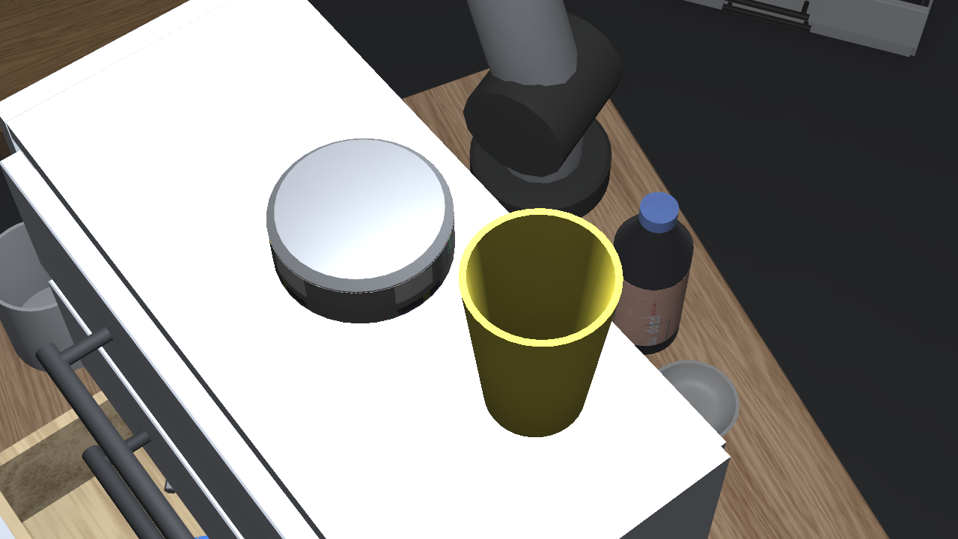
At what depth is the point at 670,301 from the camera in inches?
51.96

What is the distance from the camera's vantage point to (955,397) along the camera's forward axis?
7.930 feet

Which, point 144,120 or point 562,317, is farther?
point 144,120

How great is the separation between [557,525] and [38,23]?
1708mm

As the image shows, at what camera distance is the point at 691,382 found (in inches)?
53.69

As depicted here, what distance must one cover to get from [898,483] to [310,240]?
1.78m

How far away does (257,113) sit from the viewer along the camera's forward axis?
810mm

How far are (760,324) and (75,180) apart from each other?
1.81 meters

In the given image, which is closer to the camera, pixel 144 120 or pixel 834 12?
pixel 144 120

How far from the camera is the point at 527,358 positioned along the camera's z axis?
0.64 meters

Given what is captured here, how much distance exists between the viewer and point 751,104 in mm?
2721

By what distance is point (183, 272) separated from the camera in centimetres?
75.9

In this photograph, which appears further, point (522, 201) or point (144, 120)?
point (522, 201)

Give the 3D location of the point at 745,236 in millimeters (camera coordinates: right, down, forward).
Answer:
(419, -51, 2575)

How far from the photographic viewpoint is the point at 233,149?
0.80 metres

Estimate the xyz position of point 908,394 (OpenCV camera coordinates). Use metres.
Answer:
(0.636, 0.185, 2.420)

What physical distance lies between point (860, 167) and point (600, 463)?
6.694ft
